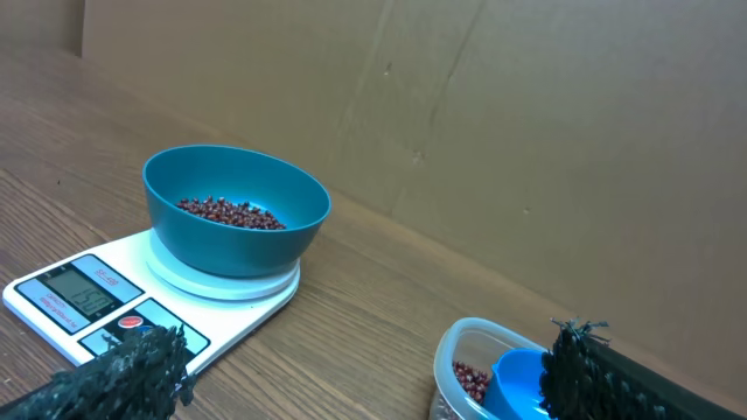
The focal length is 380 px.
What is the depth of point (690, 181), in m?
0.494
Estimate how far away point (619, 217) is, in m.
0.534
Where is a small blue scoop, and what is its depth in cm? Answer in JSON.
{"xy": [522, 375], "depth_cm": 30.9}
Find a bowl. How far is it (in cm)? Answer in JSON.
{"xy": [199, 170], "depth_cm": 39.9}
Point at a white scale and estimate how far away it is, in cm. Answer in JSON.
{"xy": [120, 287], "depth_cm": 30.1}
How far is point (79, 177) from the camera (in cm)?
45.1
